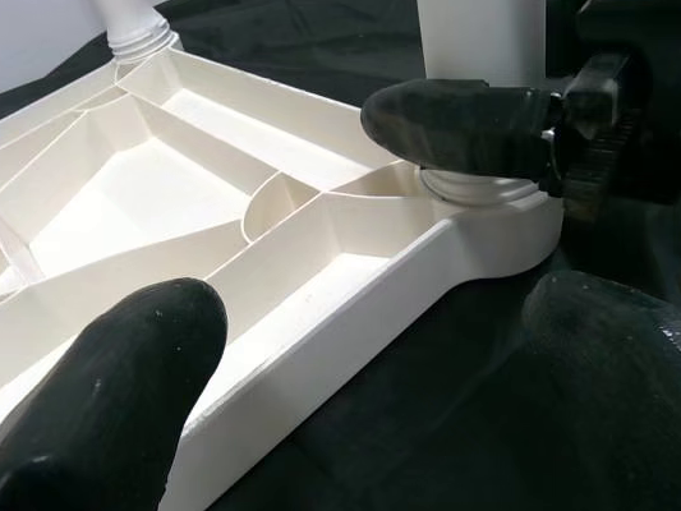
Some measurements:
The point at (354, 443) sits 6.3 inches from the camera.
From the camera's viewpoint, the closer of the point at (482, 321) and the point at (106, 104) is the point at (482, 321).
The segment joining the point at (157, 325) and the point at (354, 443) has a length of 4.0 inches.
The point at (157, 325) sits 3.0 inches from the camera.
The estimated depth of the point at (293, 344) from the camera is 6.2 inches.
